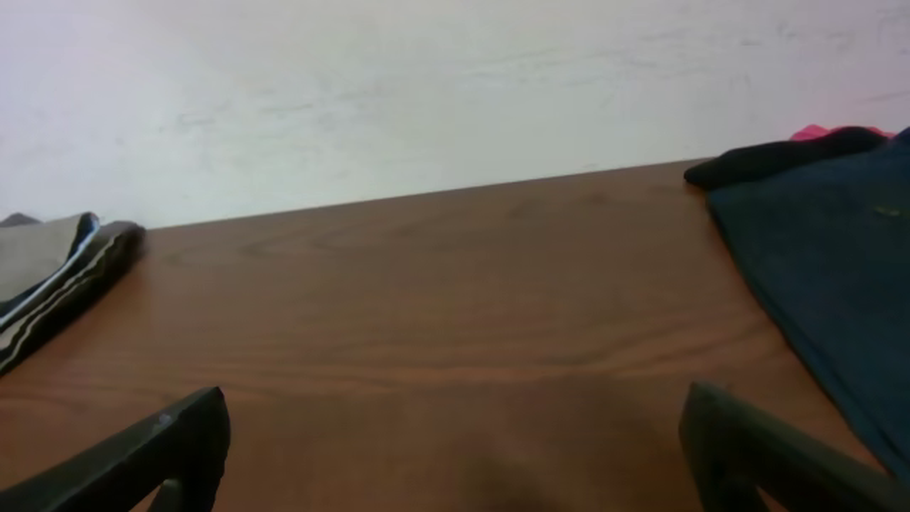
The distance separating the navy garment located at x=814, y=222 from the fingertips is 41.4 cm.
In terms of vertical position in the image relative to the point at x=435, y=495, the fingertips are further up.
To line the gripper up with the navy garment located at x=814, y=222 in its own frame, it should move 29.6 cm to the right and 6.1 cm down.
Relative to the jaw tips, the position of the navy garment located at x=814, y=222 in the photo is higher.
